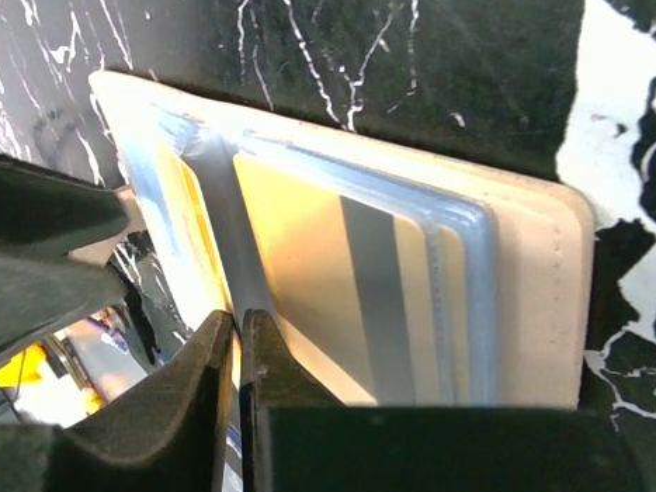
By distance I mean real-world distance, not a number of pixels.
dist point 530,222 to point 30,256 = 12.6 centimeters
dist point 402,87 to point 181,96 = 7.4 centimeters
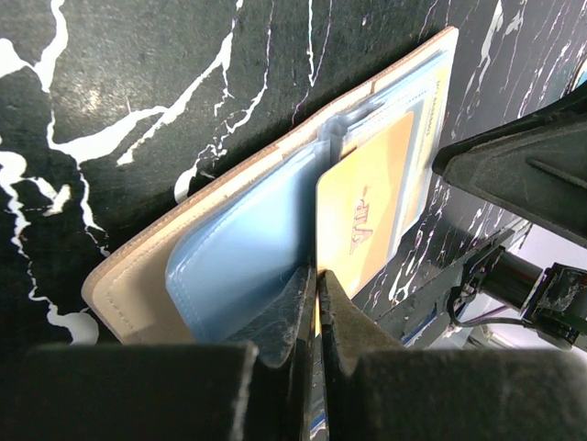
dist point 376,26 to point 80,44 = 8.9 centimeters
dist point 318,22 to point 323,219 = 5.7 centimeters
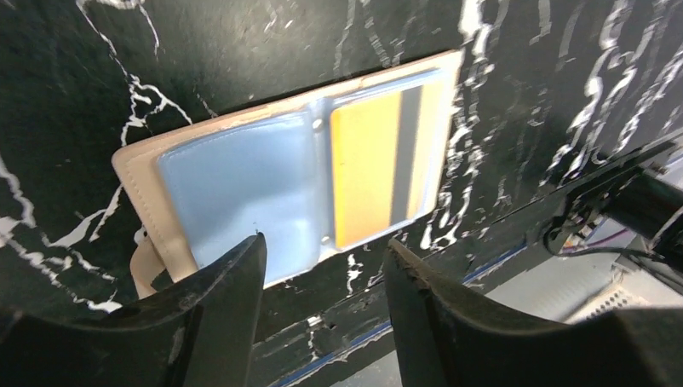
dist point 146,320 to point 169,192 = 8.3 centimeters
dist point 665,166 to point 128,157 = 60.8 centimeters
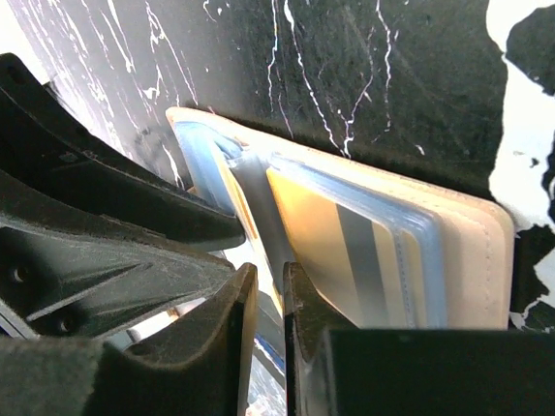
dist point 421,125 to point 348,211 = 3.3 centimeters
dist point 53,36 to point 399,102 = 36.3 centimeters
